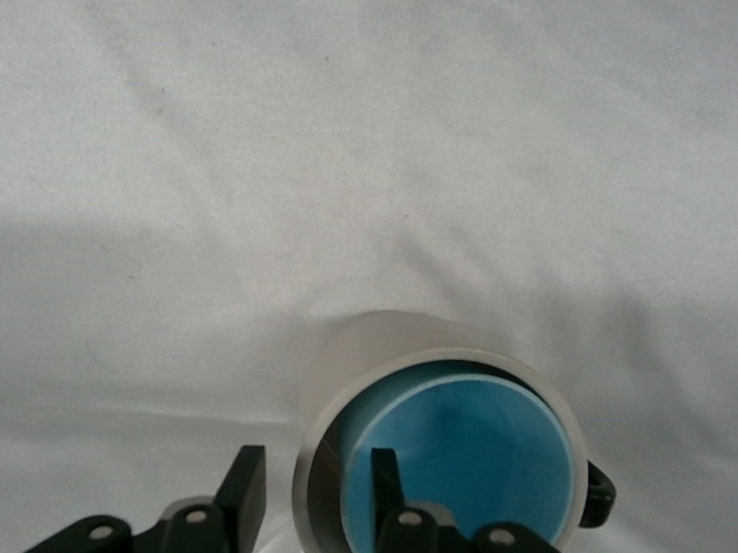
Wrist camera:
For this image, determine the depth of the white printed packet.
not in view
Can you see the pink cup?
no
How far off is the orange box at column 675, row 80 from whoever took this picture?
no orange box in this image
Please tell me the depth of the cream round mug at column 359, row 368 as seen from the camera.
17.1 cm
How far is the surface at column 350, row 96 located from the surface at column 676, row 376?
20.8 cm
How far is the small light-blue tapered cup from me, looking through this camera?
21.4 cm
